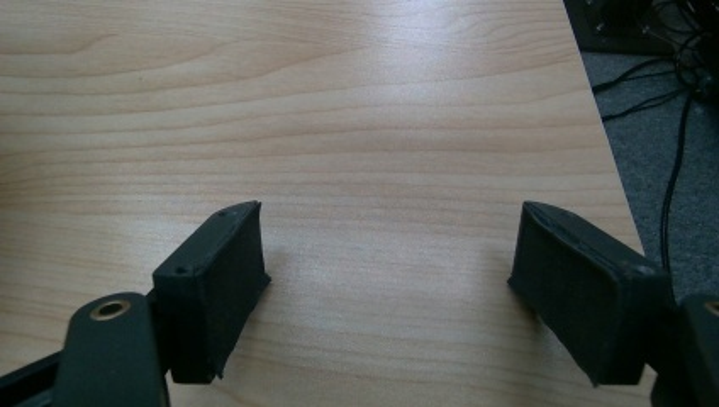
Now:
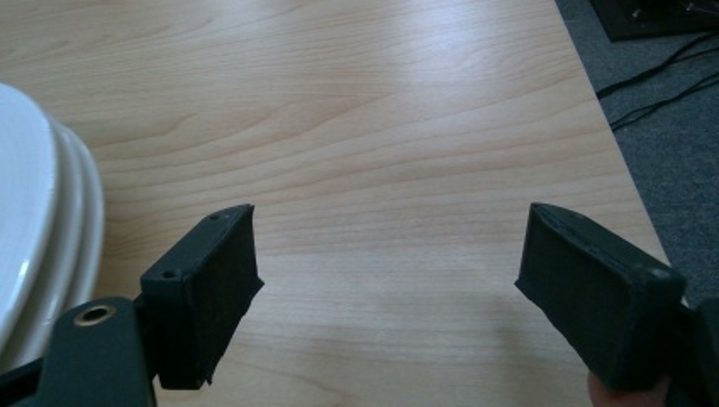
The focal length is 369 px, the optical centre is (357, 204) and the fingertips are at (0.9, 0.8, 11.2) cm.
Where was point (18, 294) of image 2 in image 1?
out of view
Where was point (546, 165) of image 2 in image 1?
[532, 154]
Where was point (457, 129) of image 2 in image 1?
[435, 100]
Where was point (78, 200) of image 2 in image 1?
out of view
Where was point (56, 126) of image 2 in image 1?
out of view
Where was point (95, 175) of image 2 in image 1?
out of view
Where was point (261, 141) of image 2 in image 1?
[199, 80]
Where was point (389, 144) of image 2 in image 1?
[355, 106]
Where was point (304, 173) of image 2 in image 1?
[247, 127]
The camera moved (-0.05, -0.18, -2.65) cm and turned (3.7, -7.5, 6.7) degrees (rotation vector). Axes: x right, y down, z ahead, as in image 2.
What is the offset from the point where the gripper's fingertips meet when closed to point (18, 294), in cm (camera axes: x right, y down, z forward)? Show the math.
Same point in image 1: out of view, so can't triangulate
Estimated depth ≈ 9.4 cm
Right of the camera = (x - centre x) * depth / focal length = (18 - 357) * 9.4 / 369 = -8.6 cm
Down from the camera = (y - centre y) * depth / focal length = (294 - 204) * 9.4 / 369 = 2.3 cm
From the fingertips = (right, down, depth) - fingertips = (-8.6, 2.3, 9.4) - (0.9, 0.8, 11.2) = (-9.5, 1.5, -1.8) cm
Would the fingertips close on that exact spot? no
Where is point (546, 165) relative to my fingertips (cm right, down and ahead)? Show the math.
Same point in image 1: (532, 154)
Lens distortion: small
With the camera's turn undone = (532, 154) rotated by (-3.7, 7.5, -6.7) degrees = (587, 151)
Parallax in x = 587 - 546 = 41 px
Pixels from centre = 587 - 357 = 230 px
Depth = (focal length * move right - pixels from centre * move ahead) / parallax = (369 * (-0.05) - 230 * (-2.65)) / 41 = (-18.45 - (-609.5)) / 41 = 591.05 / 41 = 14.4 cm
Right of the camera = (x - centre x) * depth / focal length = (546 - 357) * 14.4 / 369 = 7.4 cm
Down from the camera = (y - centre y) * depth / focal length = (165 - 204) * 14.4 / 369 = -1.5 cm
From the fingertips = (right, down, depth) - fingertips = (7.4, -1.5, 14.4) - (0.9, 0.8, 11.2) = (6.5, -2.3, 3.2) cm
Would the fingertips close on that exact spot? no
